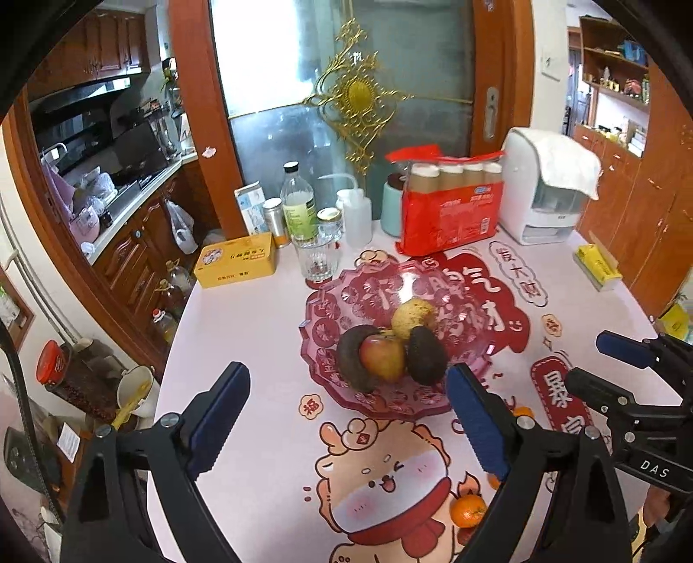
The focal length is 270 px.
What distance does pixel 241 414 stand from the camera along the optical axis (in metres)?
0.348

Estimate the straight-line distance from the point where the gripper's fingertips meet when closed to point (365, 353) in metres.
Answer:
0.222

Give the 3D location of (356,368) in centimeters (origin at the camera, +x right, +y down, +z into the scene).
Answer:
(1.5, 9.7, 33.7)

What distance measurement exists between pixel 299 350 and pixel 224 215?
0.422 metres

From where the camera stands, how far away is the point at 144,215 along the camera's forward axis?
1.185m

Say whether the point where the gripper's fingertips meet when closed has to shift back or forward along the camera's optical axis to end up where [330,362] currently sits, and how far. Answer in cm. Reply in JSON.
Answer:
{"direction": "forward", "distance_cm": 22.9}

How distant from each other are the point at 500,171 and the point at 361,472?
0.650m

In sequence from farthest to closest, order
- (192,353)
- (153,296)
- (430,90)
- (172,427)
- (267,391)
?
1. (153,296)
2. (430,90)
3. (192,353)
4. (267,391)
5. (172,427)

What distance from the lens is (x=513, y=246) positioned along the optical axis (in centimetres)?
57.9

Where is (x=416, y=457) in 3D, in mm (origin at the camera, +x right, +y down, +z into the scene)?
(93, 214, 293)

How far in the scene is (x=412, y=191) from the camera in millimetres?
469

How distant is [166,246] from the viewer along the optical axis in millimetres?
1424

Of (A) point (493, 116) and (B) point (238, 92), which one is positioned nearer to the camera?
(B) point (238, 92)

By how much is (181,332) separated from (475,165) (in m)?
0.713

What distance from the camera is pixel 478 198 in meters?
0.508

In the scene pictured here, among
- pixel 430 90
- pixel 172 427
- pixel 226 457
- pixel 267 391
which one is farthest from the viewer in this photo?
pixel 430 90

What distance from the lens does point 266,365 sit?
40.9 centimetres

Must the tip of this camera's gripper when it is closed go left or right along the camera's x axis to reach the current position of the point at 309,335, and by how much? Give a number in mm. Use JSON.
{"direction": "left", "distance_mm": 49}

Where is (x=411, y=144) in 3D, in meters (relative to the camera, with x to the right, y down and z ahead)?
(0.168, -0.374, 0.579)

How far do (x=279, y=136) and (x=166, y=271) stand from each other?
1313mm

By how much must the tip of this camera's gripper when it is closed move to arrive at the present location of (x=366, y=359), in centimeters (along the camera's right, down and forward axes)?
(2.9, 5.2, 21.3)

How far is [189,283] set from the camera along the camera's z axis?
146.3cm

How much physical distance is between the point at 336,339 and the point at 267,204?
361mm

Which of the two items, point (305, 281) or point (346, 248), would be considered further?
point (346, 248)

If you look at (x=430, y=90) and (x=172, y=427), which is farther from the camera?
(x=430, y=90)

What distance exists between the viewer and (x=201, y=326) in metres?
0.474

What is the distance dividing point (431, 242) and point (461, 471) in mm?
439
